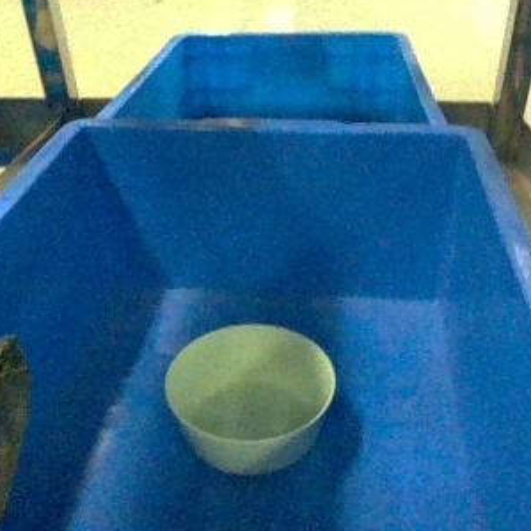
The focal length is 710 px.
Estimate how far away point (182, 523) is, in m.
0.456
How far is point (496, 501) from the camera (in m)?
0.417
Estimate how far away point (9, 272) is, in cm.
48.5
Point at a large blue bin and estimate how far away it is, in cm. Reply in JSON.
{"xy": [242, 75], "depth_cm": 103.6}
